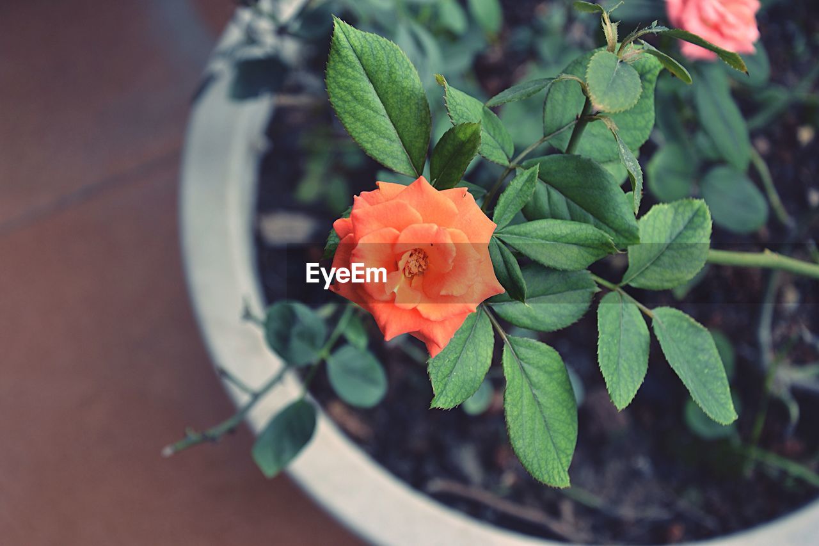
[INFO] direct distance the small green leaflet at (379, 98)–the orange rose flower at (418, 258): 55 millimetres.
[INFO] the small green leaflet at (379, 98) span: 54 millimetres.
[INFO] the orange rose flower at (418, 258) aperture needed: 46 millimetres.
[INFO] the small green leaflet at (379, 98) measured width: 27 millimetres.
